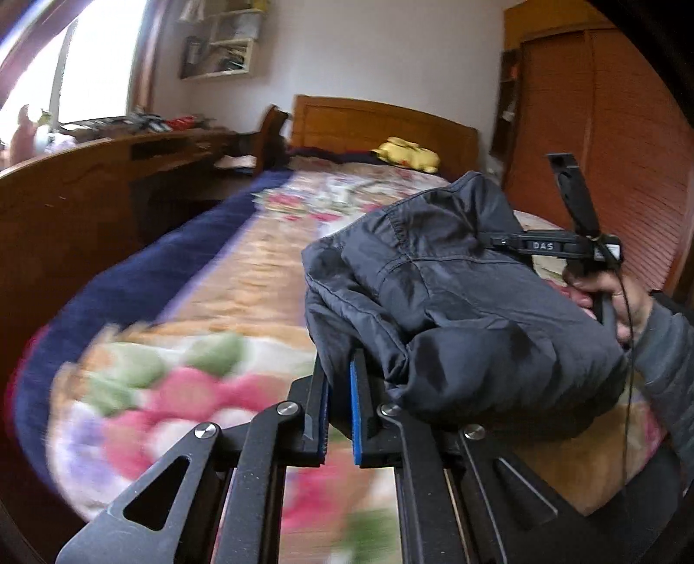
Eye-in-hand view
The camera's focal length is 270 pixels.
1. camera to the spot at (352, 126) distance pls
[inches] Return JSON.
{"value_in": 63.0}
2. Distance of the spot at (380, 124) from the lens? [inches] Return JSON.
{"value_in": 63.1}
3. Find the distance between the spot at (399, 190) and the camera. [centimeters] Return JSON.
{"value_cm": 112.0}
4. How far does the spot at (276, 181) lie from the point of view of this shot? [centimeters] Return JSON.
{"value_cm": 93.6}
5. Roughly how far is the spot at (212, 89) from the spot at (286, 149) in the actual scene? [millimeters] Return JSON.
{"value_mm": 866}
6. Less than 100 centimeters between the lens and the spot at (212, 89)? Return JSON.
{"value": false}
